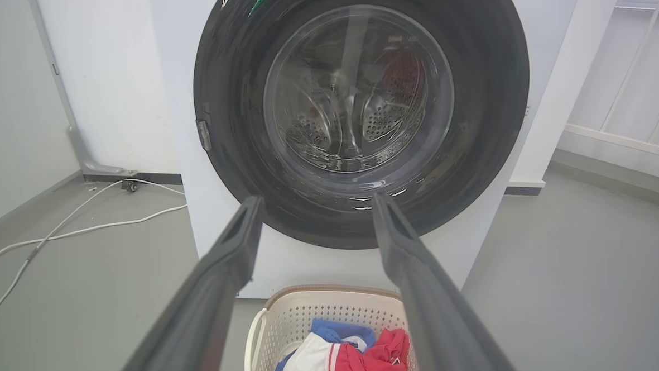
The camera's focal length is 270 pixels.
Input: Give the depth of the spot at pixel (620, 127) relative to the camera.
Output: Around 1329 mm
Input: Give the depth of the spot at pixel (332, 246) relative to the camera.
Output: Around 519 mm
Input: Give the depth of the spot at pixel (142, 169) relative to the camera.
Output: Around 1122 mm
